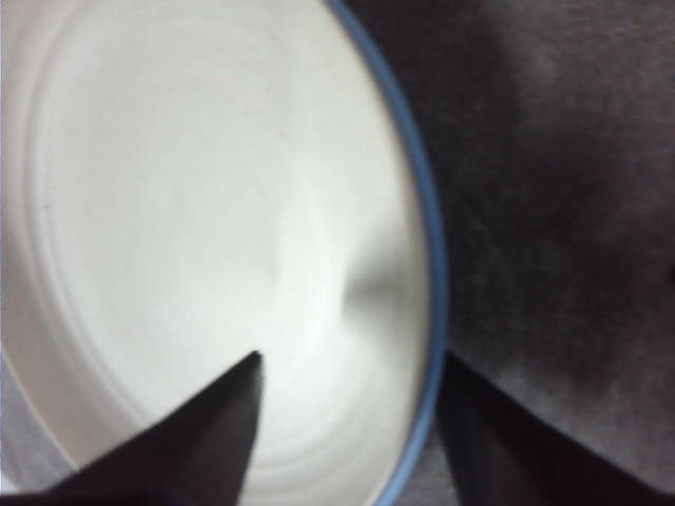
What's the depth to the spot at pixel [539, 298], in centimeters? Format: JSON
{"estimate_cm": 11.9}
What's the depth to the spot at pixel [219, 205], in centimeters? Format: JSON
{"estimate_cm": 16.2}
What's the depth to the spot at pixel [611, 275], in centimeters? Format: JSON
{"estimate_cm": 11.0}
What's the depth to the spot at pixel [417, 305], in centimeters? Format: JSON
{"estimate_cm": 13.2}
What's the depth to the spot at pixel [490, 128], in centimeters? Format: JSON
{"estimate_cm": 11.9}
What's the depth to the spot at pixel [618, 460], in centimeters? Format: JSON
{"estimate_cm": 11.5}
